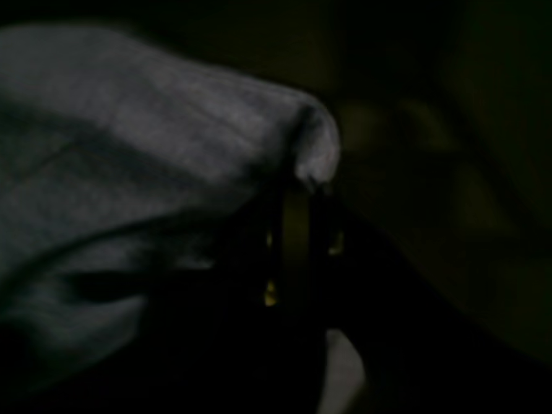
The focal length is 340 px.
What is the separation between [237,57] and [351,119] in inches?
1.56

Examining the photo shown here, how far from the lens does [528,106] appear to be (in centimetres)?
10.6

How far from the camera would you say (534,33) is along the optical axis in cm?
10.2

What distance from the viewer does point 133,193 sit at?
0.355ft

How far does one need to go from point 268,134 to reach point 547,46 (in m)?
0.095

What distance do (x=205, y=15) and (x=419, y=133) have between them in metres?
0.074

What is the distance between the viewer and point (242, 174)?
106 millimetres

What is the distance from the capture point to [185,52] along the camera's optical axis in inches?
4.07

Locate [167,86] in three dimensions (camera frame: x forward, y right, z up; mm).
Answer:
(106, -32, 36)

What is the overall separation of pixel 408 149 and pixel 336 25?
0.146 feet

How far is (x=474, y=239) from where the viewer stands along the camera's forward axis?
11.6cm

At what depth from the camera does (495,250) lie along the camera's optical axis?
0.117 meters

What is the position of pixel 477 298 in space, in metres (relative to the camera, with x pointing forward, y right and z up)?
(0.121, 0.076, -0.035)

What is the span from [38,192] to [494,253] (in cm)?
15.4

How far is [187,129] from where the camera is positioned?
0.106 m

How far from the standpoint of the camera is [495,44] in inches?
4.03

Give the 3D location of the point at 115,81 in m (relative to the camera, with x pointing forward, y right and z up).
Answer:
(0.106, -0.047, 0.037)
